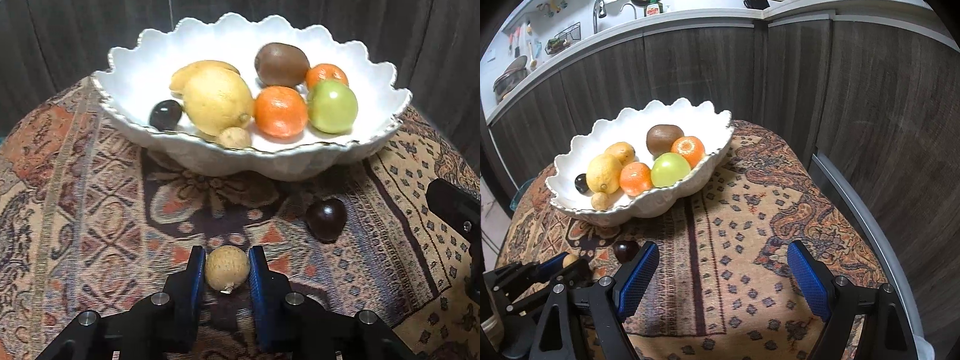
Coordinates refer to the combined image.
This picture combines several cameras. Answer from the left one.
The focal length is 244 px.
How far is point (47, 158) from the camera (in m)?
0.199
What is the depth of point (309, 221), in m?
0.144
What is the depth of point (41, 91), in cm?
55.7
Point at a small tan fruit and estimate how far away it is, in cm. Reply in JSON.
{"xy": [227, 268], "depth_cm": 10.8}
